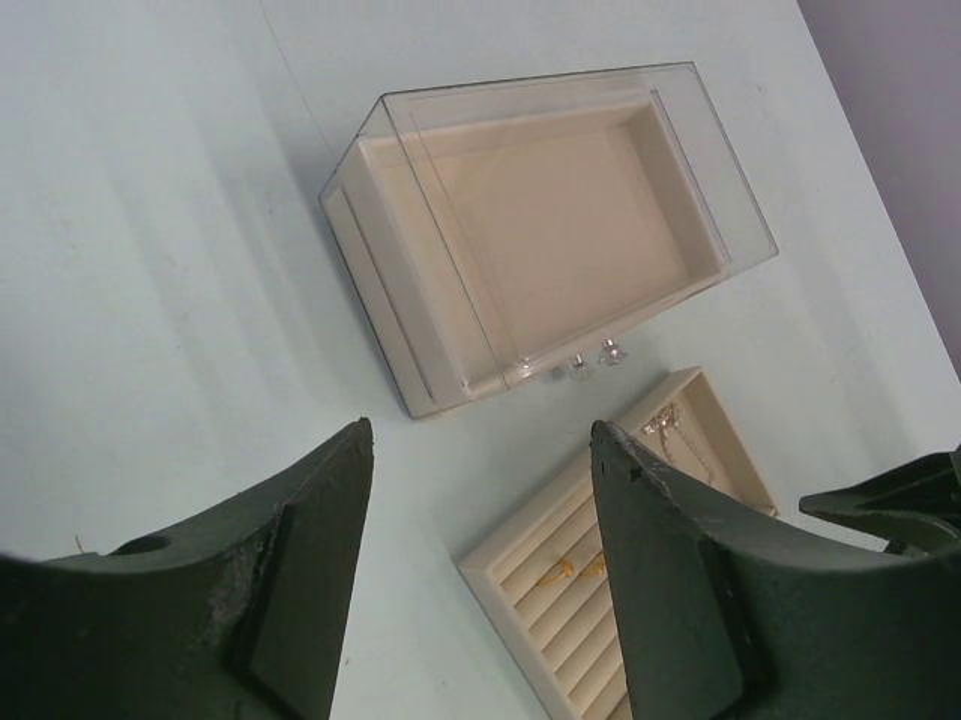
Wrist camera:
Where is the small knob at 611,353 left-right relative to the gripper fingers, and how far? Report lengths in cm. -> Right: 8 cm
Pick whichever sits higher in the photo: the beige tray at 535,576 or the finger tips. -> The finger tips
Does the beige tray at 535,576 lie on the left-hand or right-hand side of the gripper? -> Right
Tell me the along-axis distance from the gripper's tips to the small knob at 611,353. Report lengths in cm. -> About 14 cm
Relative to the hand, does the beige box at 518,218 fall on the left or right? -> Right
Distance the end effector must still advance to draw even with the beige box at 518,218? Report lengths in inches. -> About 8 in
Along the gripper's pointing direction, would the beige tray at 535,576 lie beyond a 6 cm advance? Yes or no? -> No
